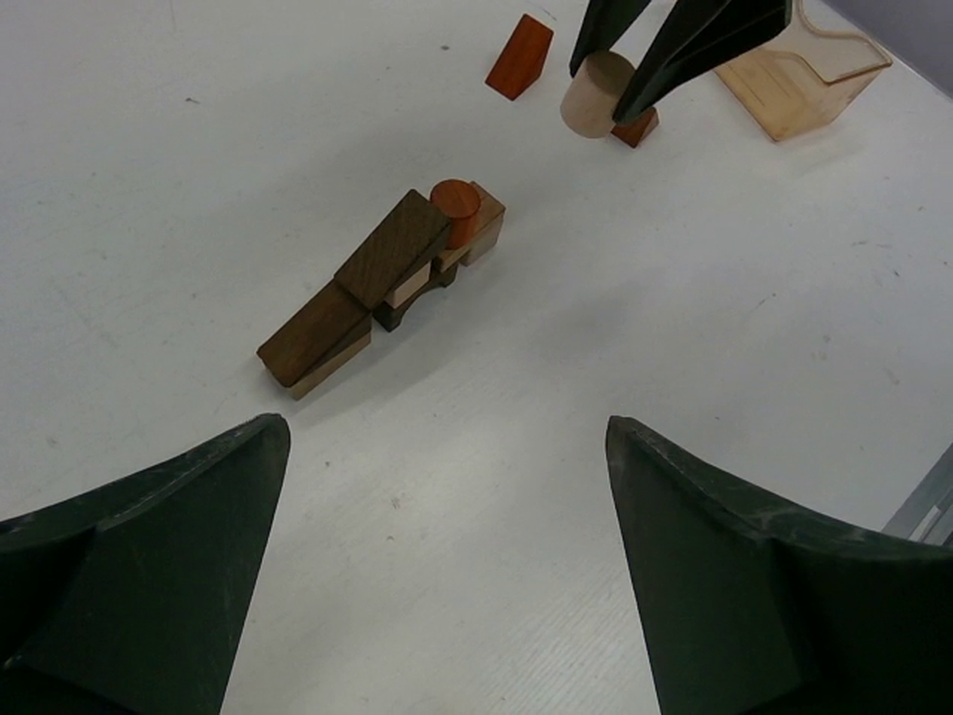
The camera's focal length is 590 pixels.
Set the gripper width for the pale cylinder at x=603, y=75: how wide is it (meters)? About 0.025 m across.
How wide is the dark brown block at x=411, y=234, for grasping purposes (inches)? I'd say 1.2 in.
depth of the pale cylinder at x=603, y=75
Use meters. It's 0.273 m away.
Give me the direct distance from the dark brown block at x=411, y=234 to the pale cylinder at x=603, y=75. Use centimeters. Around 12.2 cm, point to point.
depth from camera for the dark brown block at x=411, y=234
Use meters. Close to 0.313 m.
